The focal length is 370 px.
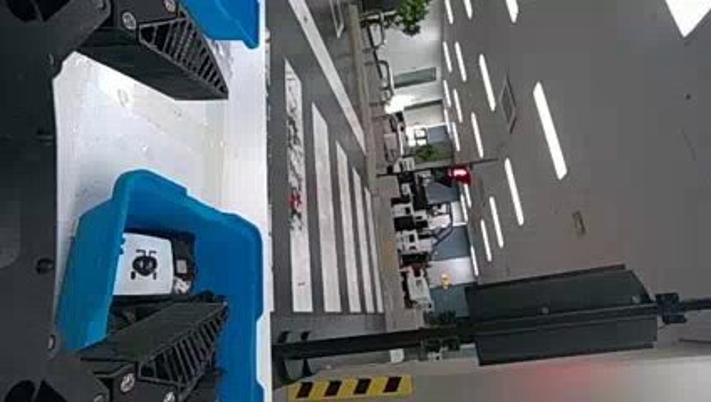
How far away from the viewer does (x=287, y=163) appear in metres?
3.004

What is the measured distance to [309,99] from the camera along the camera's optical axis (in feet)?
12.858

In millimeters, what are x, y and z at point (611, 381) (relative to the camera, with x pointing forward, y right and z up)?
(1942, 1346, -981)

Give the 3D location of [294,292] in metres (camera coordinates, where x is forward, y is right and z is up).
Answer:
(2.720, -0.499, -0.696)

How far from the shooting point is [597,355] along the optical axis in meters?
2.142

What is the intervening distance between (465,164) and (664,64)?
4.658 m

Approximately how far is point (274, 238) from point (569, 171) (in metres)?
3.486

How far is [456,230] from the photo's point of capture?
34.501ft

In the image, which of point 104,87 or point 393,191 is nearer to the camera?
point 104,87

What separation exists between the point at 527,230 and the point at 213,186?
643.2 centimetres

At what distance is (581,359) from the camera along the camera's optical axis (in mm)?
2115

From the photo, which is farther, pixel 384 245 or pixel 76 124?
pixel 384 245

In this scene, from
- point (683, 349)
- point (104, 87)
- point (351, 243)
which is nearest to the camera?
point (104, 87)

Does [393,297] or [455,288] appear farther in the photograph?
[455,288]

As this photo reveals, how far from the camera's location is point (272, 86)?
293.9 cm

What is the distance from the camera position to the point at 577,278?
1.588m

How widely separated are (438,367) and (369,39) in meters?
7.629

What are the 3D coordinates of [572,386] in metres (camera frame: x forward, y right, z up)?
(1.978, 1.159, -1.026)

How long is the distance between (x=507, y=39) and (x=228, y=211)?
618.0 centimetres

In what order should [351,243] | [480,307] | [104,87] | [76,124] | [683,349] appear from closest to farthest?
[76,124] < [104,87] < [480,307] < [683,349] < [351,243]

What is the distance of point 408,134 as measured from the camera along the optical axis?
335.91 inches

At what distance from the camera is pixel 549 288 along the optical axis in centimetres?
158.9

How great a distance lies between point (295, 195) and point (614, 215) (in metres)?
2.894
